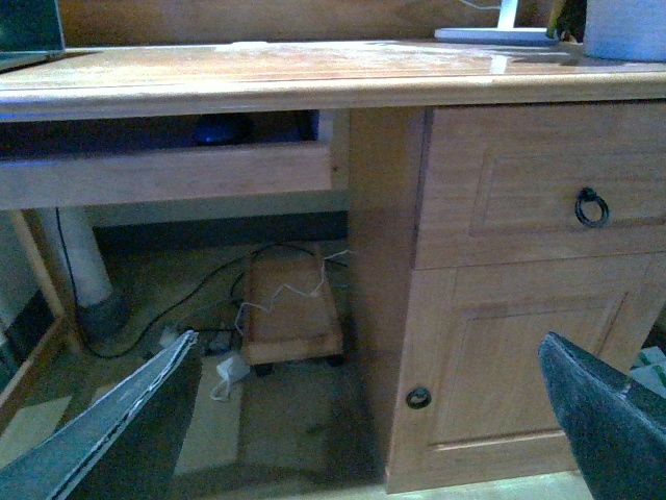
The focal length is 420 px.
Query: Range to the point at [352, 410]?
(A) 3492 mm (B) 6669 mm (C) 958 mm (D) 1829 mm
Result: C
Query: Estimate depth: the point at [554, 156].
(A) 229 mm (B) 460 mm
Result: B
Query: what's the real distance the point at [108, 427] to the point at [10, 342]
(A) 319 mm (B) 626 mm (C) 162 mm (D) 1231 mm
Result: D
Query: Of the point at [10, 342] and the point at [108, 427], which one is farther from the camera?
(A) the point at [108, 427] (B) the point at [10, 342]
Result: B
